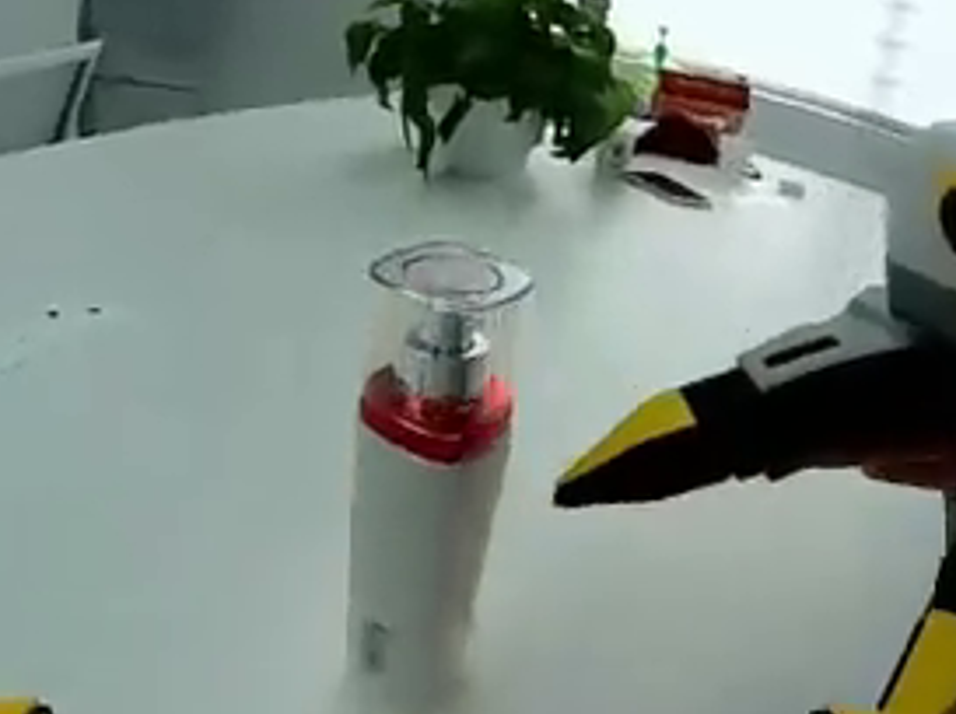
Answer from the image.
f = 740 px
Pushing the white bottle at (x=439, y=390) to the potted plant moves it, in depth from the camera, farther
The potted plant is the target; the vertical direction the white bottle needs to travel in the image is up.
